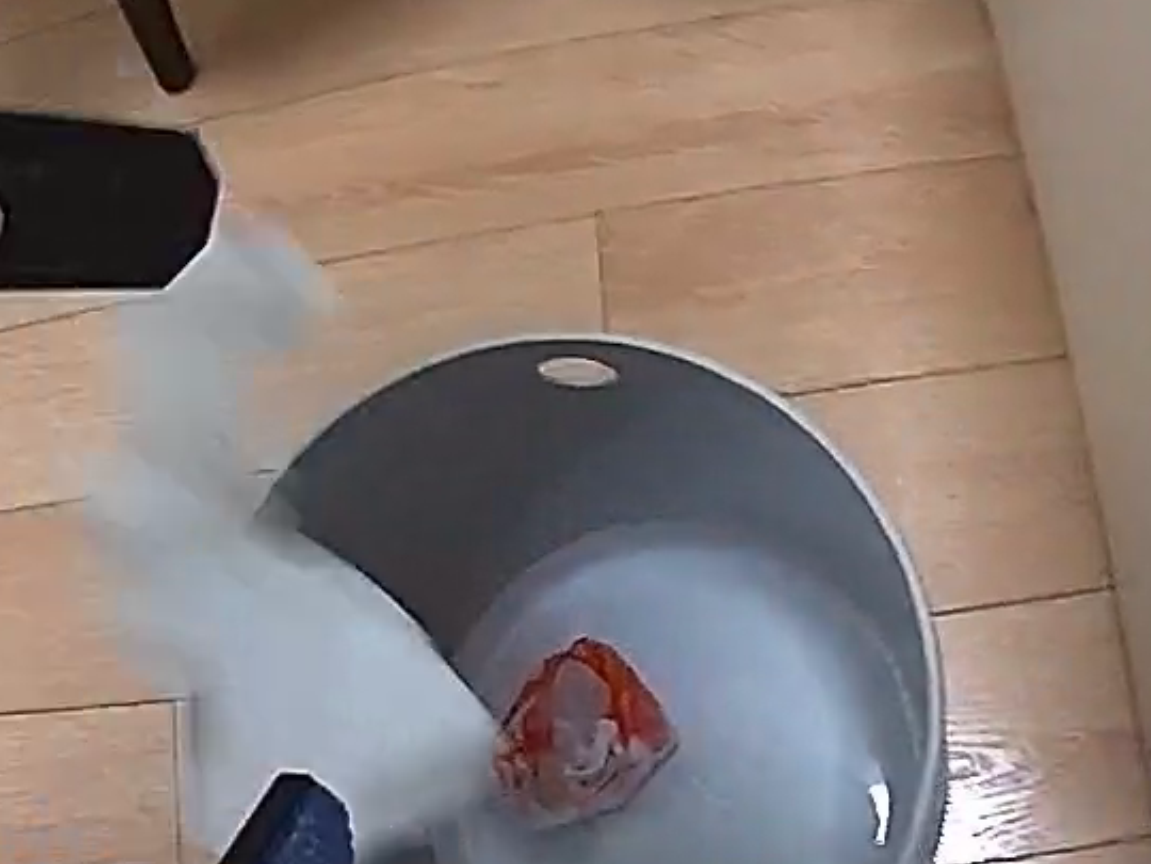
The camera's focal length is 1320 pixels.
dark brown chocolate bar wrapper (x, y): No dark brown chocolate bar wrapper in this image.
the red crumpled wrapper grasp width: 84 millimetres.
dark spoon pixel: Can't see any dark spoon.
